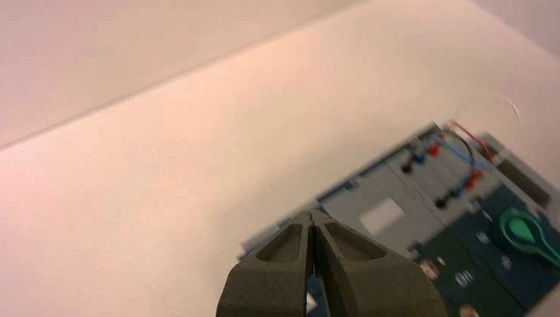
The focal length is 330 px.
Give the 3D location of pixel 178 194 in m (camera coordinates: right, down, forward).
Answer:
(-0.149, 0.053, 0.483)

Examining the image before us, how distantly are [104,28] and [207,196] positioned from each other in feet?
0.957

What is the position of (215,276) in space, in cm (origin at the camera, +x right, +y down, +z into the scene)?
(-8.3, 15.3, 41.9)

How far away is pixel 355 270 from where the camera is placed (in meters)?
0.083

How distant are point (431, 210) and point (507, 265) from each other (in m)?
0.091

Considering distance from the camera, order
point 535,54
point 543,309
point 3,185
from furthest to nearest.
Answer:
point 535,54 > point 3,185 > point 543,309

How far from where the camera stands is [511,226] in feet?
1.085

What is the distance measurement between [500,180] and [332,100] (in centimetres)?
28.6

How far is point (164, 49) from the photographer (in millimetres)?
562

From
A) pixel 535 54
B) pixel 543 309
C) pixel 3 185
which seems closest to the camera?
pixel 543 309

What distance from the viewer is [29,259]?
0.439 metres

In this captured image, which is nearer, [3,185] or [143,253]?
[143,253]

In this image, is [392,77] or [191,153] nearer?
[191,153]

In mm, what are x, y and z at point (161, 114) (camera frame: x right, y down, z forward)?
(-201, -75, 564)

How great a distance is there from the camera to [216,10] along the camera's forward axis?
562mm

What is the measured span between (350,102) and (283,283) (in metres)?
0.520

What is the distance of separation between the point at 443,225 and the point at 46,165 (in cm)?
57.5

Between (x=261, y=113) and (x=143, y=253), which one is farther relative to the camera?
(x=261, y=113)

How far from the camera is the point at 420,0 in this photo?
717mm

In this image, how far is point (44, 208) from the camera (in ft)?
1.571

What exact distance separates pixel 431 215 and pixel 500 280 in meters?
0.090

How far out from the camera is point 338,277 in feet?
0.311

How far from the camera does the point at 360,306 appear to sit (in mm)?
74
